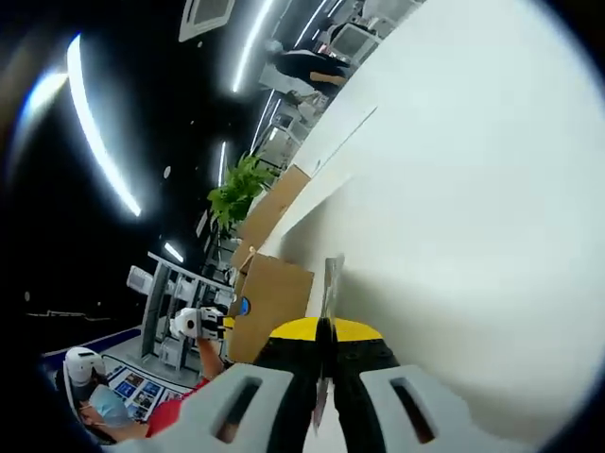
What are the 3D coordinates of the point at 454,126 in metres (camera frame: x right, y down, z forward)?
(0.135, -0.103, 0.144)

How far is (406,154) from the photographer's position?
0.21m

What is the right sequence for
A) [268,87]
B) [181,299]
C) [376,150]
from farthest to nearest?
[268,87] > [181,299] > [376,150]

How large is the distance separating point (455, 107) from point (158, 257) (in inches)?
111.58

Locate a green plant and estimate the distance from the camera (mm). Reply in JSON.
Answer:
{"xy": [236, 193], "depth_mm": 804}

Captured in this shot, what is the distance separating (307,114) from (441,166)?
2.96 m

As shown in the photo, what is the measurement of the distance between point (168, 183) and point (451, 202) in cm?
390.4

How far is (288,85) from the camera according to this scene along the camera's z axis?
417.4cm

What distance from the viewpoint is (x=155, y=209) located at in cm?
260.5

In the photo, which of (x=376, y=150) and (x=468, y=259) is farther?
(x=376, y=150)

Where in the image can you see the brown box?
(274, 292)

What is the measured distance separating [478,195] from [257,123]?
589.1cm

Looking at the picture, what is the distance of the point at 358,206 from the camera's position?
0.27m

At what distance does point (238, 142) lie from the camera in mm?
4759

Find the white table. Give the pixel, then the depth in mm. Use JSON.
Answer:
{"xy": [473, 189], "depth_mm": 115}

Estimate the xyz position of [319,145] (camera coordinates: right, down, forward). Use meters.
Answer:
(0.003, -0.326, 0.723)

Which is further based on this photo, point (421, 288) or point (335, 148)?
point (335, 148)

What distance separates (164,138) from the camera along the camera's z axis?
203.5cm

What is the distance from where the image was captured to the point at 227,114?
3.56 meters

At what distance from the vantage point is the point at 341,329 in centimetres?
9.1
